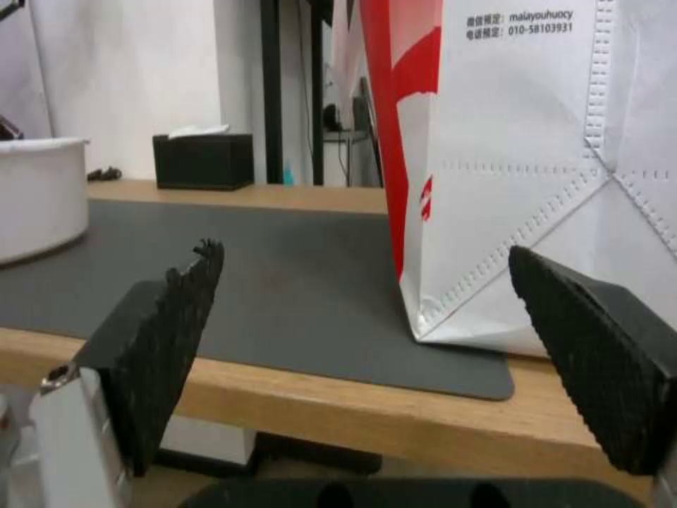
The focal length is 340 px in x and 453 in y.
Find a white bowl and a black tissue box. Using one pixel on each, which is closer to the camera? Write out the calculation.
White bowl: pixel (43, 178), depth ~ 38.1 cm
Black tissue box: pixel (217, 161), depth ~ 77.9 cm
Comparison: 38.1 < 77.9
Closer to the camera: white bowl
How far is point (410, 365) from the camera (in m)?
0.256
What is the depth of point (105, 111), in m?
0.943
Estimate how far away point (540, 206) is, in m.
0.225
